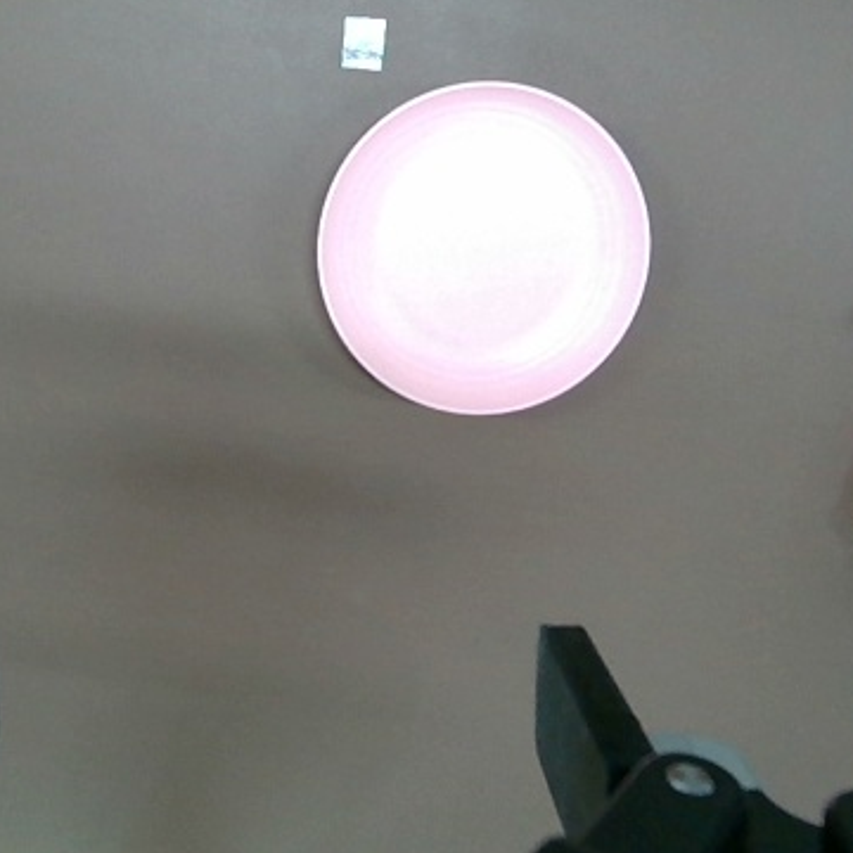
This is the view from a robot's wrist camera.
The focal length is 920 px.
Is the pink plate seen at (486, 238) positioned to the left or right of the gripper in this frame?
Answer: Right, that's it.
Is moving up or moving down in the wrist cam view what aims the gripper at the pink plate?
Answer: Up.
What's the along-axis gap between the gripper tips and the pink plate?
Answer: Still 404 mm.
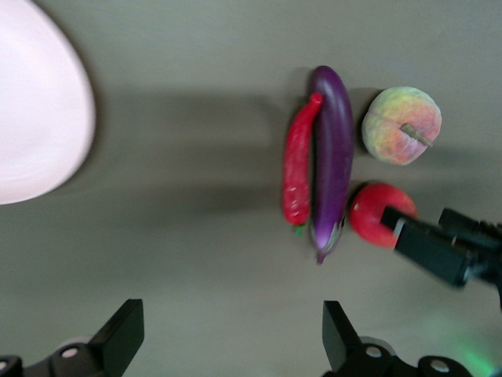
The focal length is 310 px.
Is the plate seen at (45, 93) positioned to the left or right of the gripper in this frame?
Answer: Left, that's it.
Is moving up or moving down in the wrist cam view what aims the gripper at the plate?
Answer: Up.
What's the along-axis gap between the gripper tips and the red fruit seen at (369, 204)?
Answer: Still 201 mm.
